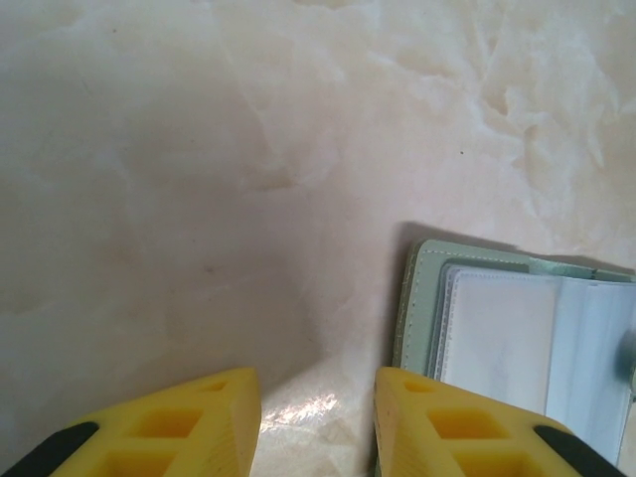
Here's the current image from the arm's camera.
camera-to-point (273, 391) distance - 9.6 centimeters
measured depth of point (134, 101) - 7.6 centimeters
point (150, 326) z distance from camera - 8.1 centimeters
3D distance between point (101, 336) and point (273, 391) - 4.2 centimeters
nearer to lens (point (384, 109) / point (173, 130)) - point (173, 130)
